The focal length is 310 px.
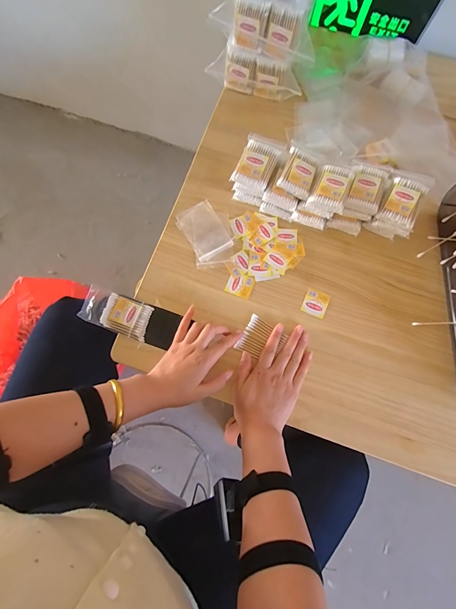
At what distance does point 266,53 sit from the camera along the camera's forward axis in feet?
1.75

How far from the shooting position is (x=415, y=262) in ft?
1.72

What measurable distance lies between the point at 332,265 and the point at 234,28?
1.419 ft

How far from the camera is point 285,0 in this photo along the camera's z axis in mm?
467

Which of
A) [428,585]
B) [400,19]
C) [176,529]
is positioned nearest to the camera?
[176,529]

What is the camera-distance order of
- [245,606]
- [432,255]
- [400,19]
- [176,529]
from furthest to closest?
1. [400,19]
2. [432,255]
3. [176,529]
4. [245,606]

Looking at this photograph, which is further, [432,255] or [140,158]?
[140,158]

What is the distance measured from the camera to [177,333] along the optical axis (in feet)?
1.59

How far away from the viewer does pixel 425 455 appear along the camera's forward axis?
18.10 inches

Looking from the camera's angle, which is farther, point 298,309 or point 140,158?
point 140,158

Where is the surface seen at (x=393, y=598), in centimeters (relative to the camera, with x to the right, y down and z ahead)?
(47.1, 83.8, 87.2)

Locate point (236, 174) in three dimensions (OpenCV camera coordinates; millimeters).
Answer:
(15, -213, 503)

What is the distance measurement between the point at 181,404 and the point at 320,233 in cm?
37.1

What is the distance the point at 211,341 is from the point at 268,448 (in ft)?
0.56

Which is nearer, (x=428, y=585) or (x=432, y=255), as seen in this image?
(x=432, y=255)

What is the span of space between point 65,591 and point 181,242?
0.46m

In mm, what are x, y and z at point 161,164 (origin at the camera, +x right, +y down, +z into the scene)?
(-240, -507, 1103)

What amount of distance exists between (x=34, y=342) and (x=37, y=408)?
23.2 cm

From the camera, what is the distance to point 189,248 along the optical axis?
543mm

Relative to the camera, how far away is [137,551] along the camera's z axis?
255 mm

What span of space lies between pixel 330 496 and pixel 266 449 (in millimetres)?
201

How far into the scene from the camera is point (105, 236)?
107.8 centimetres

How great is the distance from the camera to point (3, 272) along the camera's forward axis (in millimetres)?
1074
